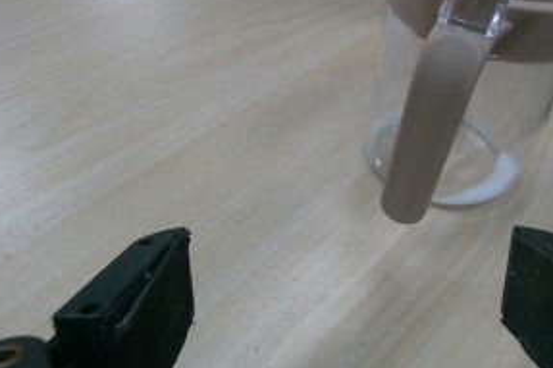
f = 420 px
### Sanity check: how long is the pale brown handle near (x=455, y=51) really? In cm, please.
6.7 cm

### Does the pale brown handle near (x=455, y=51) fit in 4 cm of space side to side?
yep

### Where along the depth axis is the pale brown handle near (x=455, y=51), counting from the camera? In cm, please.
11.6 cm

